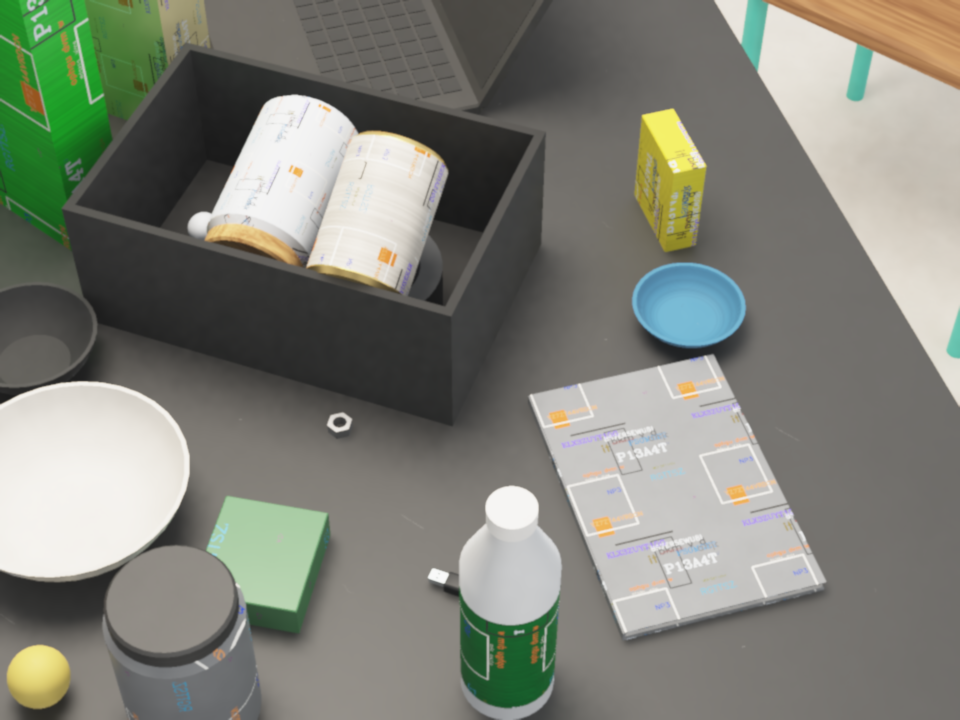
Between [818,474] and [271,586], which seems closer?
[271,586]

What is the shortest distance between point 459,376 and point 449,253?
165 millimetres

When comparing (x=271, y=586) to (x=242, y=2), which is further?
(x=242, y=2)

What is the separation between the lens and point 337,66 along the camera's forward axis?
5.069 ft

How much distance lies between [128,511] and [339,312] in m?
0.203

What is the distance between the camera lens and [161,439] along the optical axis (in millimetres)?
1252

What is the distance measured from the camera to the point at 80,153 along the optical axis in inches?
53.08

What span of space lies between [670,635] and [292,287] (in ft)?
1.166

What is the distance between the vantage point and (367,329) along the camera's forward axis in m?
1.252

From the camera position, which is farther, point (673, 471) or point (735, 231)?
point (735, 231)

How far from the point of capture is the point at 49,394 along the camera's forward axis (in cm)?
126.1

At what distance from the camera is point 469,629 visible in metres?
1.082

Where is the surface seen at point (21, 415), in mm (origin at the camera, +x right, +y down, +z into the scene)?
(-326, 39, 1259)

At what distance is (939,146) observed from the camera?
2713mm

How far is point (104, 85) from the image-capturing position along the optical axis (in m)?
1.497

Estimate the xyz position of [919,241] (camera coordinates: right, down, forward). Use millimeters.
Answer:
(639, -172, 2579)

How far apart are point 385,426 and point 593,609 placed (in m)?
0.215
